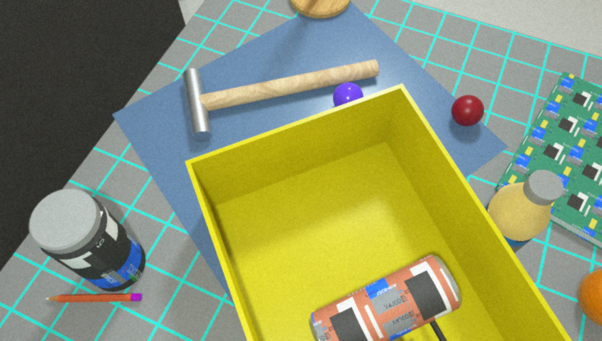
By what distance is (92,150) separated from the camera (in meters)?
0.65

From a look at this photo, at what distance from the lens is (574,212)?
57.8cm

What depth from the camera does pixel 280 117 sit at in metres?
0.67

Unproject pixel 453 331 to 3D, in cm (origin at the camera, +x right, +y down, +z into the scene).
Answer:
(17.1, 17.9, 52.5)

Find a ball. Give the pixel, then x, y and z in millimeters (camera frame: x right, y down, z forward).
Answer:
(346, 94), at (62, -103, 634)

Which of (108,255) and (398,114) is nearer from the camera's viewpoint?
(108,255)

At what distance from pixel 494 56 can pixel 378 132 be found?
0.25 m

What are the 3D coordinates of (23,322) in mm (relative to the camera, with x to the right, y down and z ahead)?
(-318, 174, 539)

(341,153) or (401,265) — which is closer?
(401,265)

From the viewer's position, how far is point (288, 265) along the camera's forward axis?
22.17 inches

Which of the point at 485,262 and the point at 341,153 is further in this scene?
the point at 341,153

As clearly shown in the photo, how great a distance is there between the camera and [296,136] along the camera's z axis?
1.759 ft

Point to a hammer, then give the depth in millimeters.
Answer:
(261, 91), 661 millimeters

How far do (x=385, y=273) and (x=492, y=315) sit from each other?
0.12 meters

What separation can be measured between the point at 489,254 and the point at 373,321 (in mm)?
154

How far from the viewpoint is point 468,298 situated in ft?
1.78

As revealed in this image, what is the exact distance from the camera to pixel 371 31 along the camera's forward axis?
741 mm

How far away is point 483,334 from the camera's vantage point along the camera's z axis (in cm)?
52.3

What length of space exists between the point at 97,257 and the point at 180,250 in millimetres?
128
